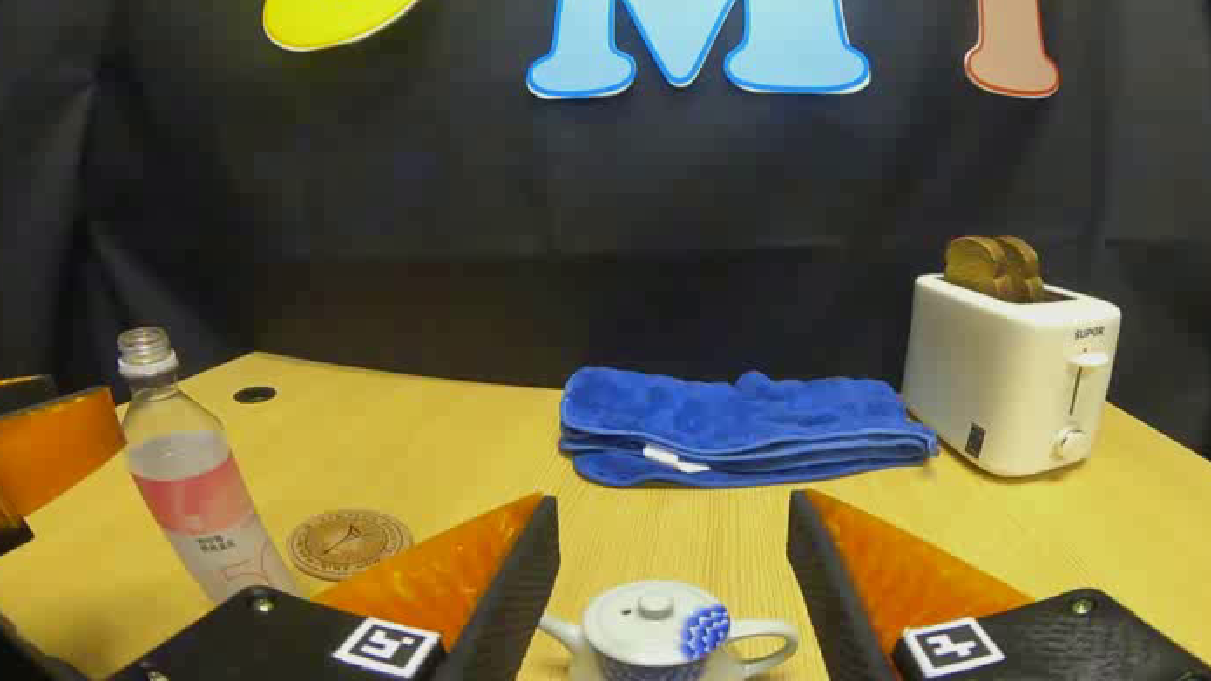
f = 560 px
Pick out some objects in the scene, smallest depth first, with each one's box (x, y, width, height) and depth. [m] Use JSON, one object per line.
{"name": "brown round coaster", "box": [289, 509, 122, 71], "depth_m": 0.291}
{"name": "white toaster", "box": [903, 273, 217, 204], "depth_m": 0.392}
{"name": "blue towel", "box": [561, 367, 375, 119], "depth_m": 0.493}

